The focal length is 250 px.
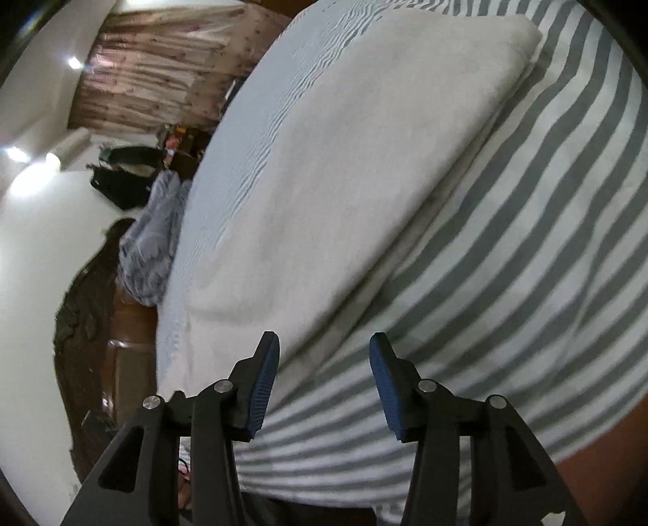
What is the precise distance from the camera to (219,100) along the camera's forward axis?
2446 millimetres

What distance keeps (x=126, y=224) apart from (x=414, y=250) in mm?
2411

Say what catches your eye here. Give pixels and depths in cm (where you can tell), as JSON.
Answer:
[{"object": "wooden headboard", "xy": [93, 324]}, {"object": "pants", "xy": [336, 182], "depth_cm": 15.1}]

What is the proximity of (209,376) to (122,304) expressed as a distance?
5.018 ft

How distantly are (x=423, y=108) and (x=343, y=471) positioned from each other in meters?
0.221

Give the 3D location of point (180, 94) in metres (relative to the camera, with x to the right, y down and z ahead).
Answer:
(-1.821, -2.316, 2.163)

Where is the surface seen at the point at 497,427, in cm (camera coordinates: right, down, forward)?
(4.9, 4.3, 4.7)

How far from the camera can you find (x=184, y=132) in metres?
2.520

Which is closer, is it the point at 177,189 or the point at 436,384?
the point at 436,384

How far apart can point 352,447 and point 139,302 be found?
5.654 ft

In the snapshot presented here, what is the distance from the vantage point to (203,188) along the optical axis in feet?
2.318

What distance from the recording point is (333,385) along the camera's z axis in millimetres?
140

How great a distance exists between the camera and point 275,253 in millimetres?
188

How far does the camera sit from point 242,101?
65.7 cm

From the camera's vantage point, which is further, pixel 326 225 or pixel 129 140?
pixel 129 140

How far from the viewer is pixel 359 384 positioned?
126 millimetres

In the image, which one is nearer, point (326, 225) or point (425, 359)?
point (425, 359)

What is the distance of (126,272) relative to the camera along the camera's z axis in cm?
104.2
